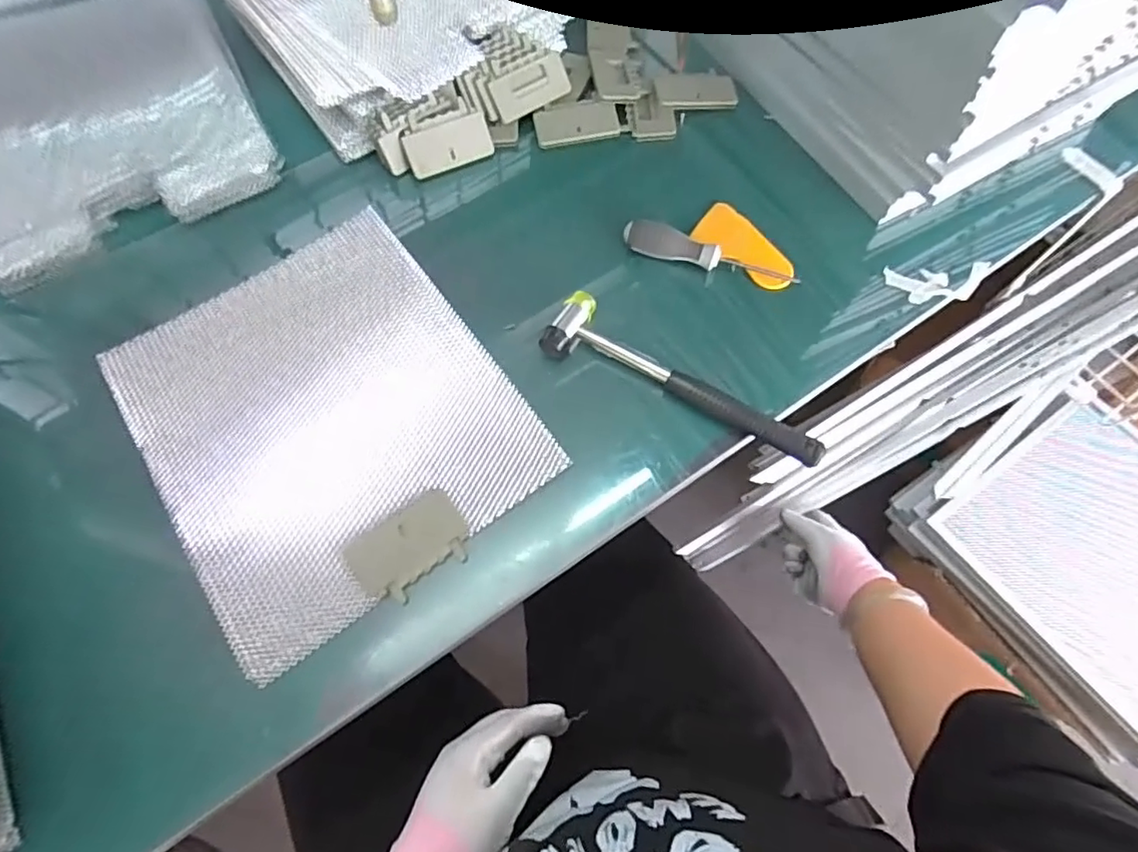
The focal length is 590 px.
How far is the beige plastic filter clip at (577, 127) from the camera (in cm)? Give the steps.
Edges: (534, 129), (617, 114)
Physical span across the line of sight ≈ 8.8 cm
Apparent span = √((617 − 534)² + (129 − 114)²) = 84 px
Depth = focal length × physical span / apparent span = 590 × 8.8 / 84 = 61.8 cm
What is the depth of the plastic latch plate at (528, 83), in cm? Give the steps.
Edges: (493, 104), (565, 68)
Physical span across the line of sight ≈ 8.3 cm
Apparent span = √((565 − 493)² + (104 − 68)²) = 80 px
Depth = focal length × physical span / apparent span = 590 × 8.3 / 80 = 61.2 cm
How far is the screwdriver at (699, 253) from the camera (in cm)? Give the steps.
Edges: (622, 238), (798, 280)
Physical span across the line of sight ≈ 16.4 cm
Apparent span = √((798 − 622)² + (280 − 238)²) = 181 px
Depth = focal length × physical span / apparent span = 590 × 16.4 / 181 = 53.5 cm
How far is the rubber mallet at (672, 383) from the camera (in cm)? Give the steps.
Edges: (561, 309), (811, 467)
Physical span across the line of sight ≈ 24.5 cm
Apparent span = √((811 − 561)² + (467 − 309)²) = 296 px
Depth = focal length × physical span / apparent span = 590 × 24.5 / 296 = 48.8 cm
